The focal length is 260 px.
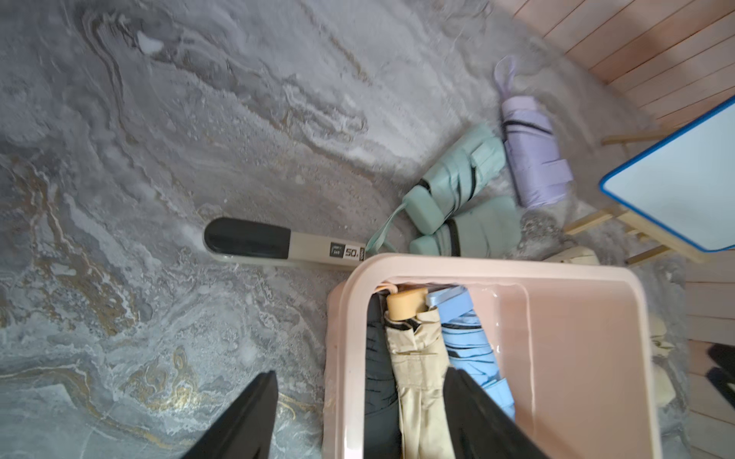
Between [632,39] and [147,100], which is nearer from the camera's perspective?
[147,100]

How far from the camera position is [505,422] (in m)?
0.066

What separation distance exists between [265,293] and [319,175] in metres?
0.130

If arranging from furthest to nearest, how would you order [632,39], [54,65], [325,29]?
[632,39], [325,29], [54,65]

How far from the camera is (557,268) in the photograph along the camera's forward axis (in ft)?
0.660

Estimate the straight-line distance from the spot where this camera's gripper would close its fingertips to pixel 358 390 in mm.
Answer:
47

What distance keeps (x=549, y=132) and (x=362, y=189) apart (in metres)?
0.299

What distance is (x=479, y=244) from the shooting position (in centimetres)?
31.4

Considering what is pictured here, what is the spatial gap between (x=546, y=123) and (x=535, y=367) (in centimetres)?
31.9

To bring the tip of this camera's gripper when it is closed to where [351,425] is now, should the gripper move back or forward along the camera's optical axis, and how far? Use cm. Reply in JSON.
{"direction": "forward", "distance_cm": 3.7}

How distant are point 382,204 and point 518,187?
225mm

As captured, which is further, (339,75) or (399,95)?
(399,95)

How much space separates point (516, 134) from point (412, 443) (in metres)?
0.388

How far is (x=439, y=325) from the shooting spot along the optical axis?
265 mm

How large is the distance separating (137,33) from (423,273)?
13.05 inches

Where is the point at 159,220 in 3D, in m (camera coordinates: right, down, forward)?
(-0.182, -0.013, 0.233)

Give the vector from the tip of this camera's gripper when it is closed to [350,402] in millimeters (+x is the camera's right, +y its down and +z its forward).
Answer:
(-6, 30, 37)

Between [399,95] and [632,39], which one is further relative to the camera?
[632,39]

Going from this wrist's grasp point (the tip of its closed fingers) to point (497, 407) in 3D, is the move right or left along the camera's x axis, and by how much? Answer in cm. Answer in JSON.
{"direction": "right", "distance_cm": 3.8}

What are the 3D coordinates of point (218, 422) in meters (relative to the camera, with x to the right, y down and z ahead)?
(-0.038, 0.047, 0.069)

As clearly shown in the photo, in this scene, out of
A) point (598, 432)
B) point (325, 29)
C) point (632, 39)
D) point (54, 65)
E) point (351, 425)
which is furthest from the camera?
point (632, 39)

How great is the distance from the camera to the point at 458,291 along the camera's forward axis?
296mm

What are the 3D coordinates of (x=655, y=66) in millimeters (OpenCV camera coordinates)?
(572, -307, 499)

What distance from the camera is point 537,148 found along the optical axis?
1.207 ft

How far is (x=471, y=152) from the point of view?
324 mm

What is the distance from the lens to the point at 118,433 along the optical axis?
0.208m

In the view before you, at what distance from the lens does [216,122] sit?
25.9cm
